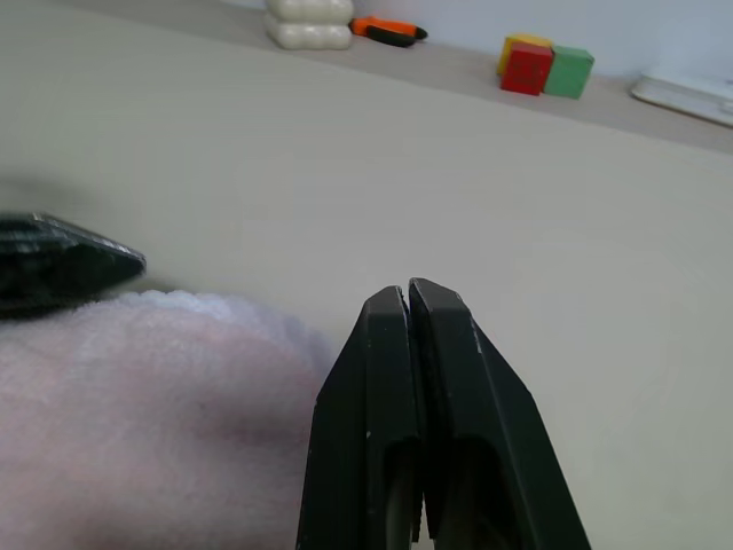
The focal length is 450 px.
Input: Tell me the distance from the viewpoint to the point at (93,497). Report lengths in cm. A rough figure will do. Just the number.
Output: 9
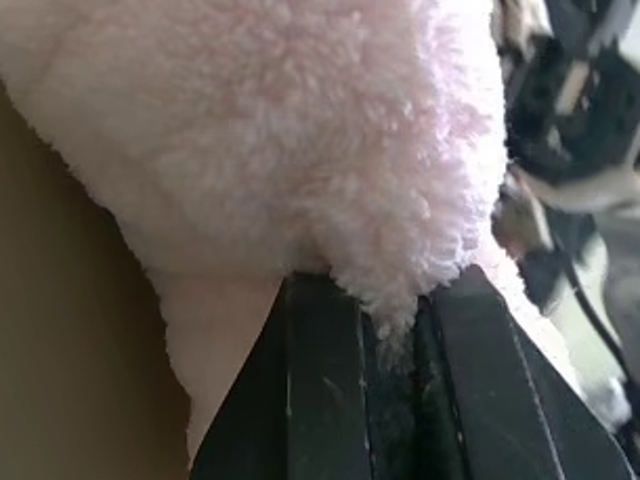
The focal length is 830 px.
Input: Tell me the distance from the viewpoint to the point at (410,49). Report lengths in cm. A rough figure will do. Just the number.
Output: 8
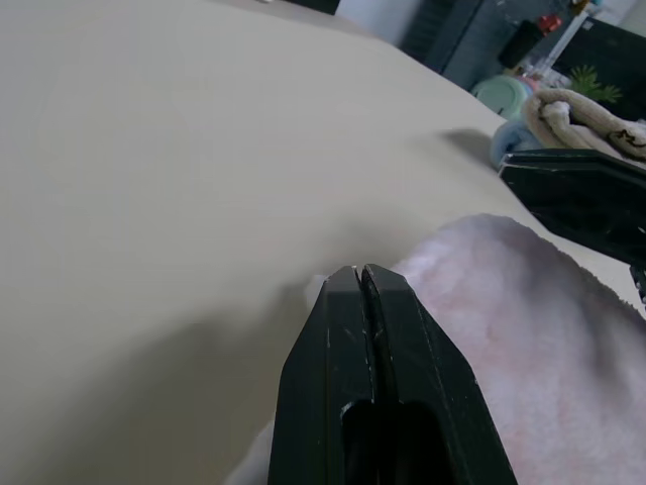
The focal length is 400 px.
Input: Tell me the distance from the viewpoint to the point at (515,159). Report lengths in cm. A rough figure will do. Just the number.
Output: 14
